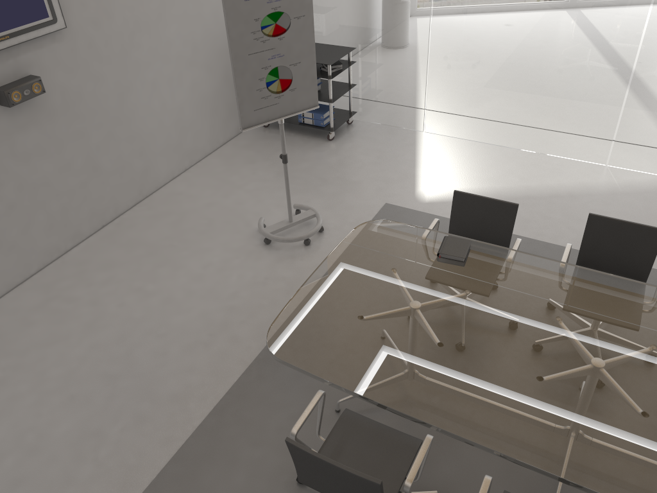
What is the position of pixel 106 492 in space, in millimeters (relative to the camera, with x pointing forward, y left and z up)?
(3000, 1172, -1294)

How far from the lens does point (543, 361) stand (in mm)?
2648

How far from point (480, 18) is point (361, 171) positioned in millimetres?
1800

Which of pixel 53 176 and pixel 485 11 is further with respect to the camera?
pixel 485 11

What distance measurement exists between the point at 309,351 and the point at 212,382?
3.52ft

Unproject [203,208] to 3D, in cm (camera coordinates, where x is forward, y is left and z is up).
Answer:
(520, 115, 34)

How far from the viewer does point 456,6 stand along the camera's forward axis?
5.39 m

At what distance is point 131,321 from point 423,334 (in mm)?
2228

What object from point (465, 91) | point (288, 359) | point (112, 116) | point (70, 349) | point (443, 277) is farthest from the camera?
point (465, 91)

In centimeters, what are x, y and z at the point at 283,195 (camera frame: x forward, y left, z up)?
(533, 42, 48)

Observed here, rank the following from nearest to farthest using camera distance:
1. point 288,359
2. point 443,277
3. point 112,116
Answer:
point 288,359, point 443,277, point 112,116

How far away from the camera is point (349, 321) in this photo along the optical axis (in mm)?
2914

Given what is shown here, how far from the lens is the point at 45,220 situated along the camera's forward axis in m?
4.49

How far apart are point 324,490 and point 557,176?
4.06 meters

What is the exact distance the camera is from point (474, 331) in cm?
282

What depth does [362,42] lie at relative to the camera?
6.05 metres

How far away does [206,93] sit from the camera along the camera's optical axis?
19.0 feet

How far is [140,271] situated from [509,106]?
383cm

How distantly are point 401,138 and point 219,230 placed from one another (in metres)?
2.39

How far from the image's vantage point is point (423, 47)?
5.76m

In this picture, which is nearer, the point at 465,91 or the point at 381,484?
the point at 381,484

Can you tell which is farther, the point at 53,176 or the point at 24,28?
the point at 53,176

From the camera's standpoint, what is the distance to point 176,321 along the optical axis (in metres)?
4.02
